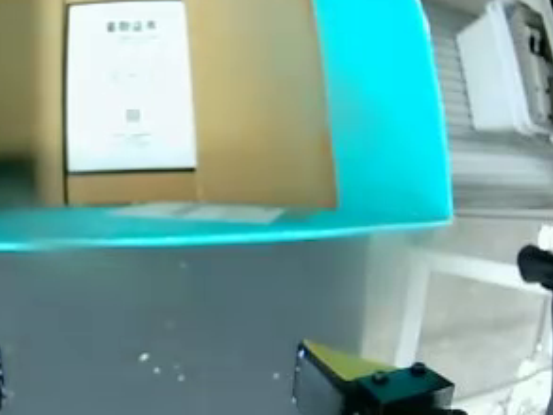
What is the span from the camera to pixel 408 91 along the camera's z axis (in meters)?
0.26

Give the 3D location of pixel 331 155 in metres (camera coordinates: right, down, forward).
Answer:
(0.053, -0.048, 0.376)

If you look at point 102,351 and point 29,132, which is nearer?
point 29,132

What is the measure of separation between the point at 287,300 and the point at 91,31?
1.019 feet

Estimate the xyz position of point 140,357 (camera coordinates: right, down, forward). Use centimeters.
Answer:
(-11.7, 13.8, 32.8)

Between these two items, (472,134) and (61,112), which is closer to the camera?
(61,112)

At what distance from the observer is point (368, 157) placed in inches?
12.75

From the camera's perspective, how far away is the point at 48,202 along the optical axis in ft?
0.98

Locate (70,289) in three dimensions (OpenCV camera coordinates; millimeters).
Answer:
(-176, 74, 308)

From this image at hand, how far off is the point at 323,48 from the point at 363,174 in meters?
0.13

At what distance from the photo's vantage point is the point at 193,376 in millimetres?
344

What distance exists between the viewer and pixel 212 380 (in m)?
0.35

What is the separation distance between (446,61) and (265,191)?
0.948 feet

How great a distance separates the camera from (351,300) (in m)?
0.39

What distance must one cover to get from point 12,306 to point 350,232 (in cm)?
29.1

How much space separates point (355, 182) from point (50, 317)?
0.30 meters

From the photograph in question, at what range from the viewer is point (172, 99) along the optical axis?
333 millimetres

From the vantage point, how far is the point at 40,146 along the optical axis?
29.6 cm

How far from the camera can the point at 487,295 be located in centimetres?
46.7

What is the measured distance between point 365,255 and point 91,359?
28.1 cm

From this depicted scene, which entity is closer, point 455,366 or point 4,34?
point 4,34
